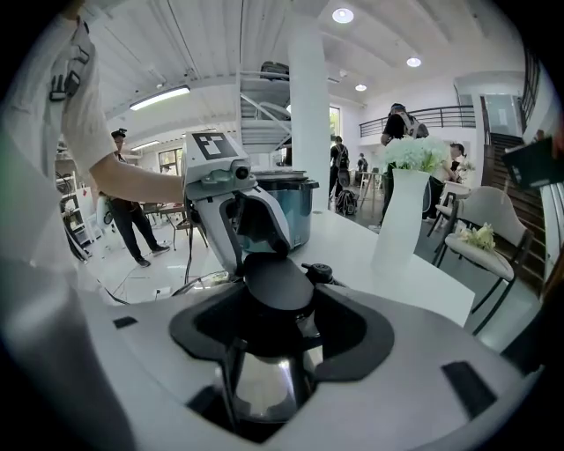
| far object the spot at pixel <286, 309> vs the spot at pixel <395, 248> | spot at pixel <395, 248> |
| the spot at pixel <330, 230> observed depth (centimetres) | 49 |
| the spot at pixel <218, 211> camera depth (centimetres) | 15 |
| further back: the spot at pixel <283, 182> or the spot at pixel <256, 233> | spot at pixel <283, 182> |
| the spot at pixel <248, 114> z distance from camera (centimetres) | 153 |
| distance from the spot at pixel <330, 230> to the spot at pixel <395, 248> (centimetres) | 26 |
